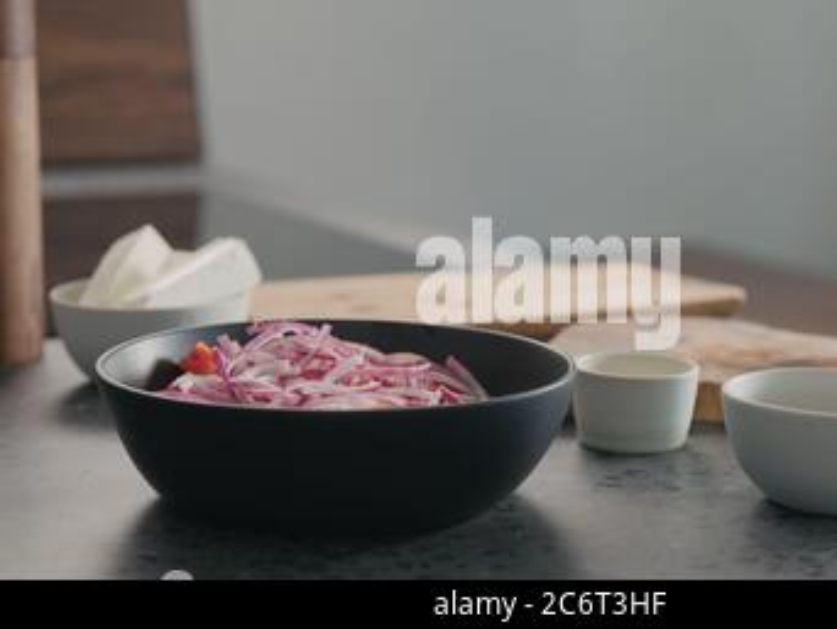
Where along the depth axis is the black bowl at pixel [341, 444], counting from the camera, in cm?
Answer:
The depth is 124.5 centimeters.
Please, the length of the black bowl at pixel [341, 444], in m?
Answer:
0.216 meters, roughly.
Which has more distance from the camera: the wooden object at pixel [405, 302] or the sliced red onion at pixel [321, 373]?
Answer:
I'd go with the wooden object.
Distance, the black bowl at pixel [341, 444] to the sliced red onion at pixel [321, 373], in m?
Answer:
About 0.093 meters.
